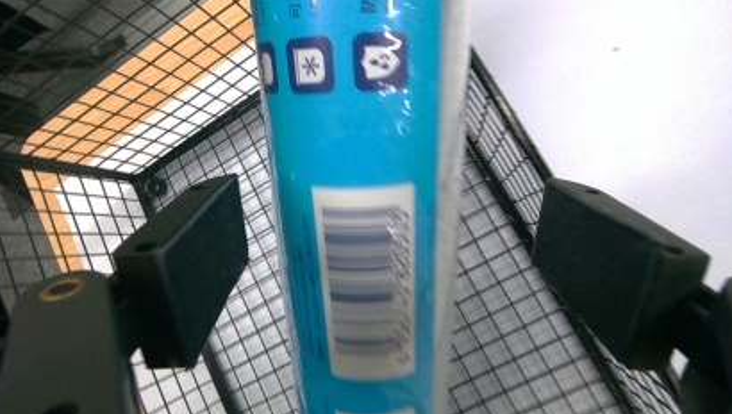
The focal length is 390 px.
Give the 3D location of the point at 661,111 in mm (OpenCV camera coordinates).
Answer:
(149, -48, 195)

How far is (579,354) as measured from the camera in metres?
0.196

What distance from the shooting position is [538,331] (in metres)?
0.201

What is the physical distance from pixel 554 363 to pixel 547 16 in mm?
183

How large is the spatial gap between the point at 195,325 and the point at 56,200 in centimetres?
24.1

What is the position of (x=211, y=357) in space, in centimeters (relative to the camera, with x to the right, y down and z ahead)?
(-9.6, 9.4, 23.9)

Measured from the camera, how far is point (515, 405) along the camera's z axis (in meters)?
0.200

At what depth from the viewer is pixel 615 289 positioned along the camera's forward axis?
7.5cm

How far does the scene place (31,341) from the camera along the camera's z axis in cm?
5.5

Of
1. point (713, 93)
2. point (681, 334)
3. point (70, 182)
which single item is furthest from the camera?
point (70, 182)

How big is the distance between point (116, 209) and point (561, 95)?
28.2 centimetres

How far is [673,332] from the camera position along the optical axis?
69 millimetres

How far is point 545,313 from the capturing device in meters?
0.201

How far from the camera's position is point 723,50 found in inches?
7.54

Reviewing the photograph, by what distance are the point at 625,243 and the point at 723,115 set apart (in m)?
0.181

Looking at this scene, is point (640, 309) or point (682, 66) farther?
point (682, 66)

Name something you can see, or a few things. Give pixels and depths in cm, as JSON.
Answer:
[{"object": "roll", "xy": [365, 173], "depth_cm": 7.4}]

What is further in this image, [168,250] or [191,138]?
[191,138]
